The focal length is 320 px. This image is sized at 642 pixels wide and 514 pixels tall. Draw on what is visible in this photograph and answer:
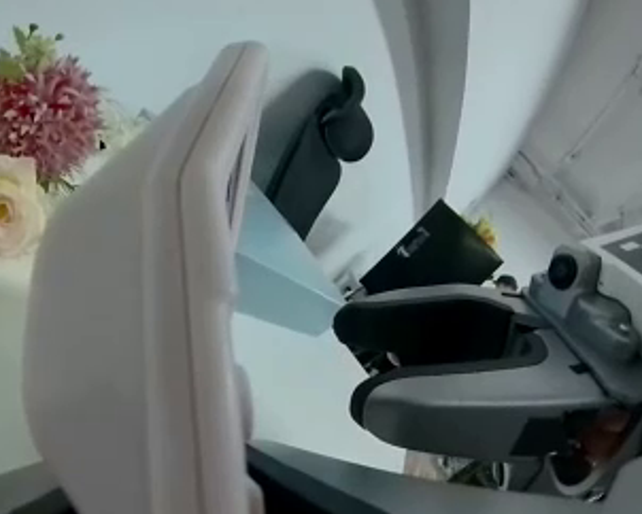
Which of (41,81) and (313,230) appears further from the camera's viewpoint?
(313,230)

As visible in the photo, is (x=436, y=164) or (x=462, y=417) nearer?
(x=462, y=417)

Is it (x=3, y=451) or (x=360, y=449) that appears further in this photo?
(x=360, y=449)

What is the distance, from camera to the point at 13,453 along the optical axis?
0.07 meters

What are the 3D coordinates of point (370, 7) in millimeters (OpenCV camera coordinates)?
(168, -606, 733)

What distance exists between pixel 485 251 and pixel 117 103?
131.9 cm

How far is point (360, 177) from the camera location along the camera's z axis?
1.50 metres

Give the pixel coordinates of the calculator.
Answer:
(169, 360)

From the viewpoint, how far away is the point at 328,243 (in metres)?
1.94

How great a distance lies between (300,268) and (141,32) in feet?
1.41

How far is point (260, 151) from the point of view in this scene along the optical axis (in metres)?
0.85

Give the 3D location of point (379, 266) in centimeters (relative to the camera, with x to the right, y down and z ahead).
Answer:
(24.8, 3.9, 143.7)

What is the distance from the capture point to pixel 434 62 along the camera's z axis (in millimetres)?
1089

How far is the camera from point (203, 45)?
49.1 centimetres

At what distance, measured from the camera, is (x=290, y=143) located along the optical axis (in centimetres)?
65.1

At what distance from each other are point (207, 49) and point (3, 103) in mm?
519

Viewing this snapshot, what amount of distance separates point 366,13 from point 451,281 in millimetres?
975

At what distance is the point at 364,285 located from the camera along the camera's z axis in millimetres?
1443
